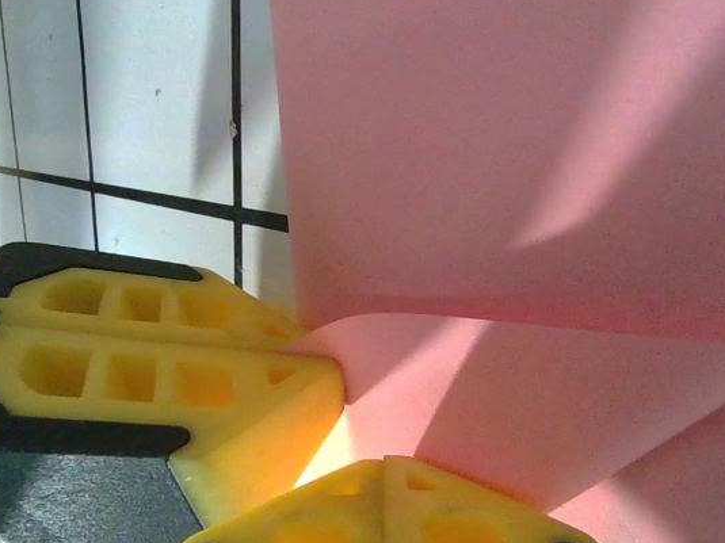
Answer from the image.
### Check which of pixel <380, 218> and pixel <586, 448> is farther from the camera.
pixel <380, 218>

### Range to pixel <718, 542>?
6.7cm

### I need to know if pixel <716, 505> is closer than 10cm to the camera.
yes

